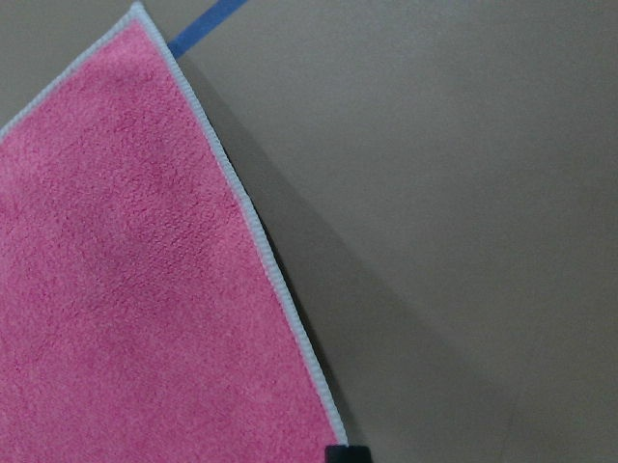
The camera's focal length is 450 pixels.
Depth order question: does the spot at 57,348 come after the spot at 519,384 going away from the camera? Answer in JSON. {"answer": true}
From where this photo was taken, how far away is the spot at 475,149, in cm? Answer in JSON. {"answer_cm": 18.8}
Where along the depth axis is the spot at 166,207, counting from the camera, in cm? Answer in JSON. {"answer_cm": 22.4}
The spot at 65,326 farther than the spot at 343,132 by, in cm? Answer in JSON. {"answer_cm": 3.8}
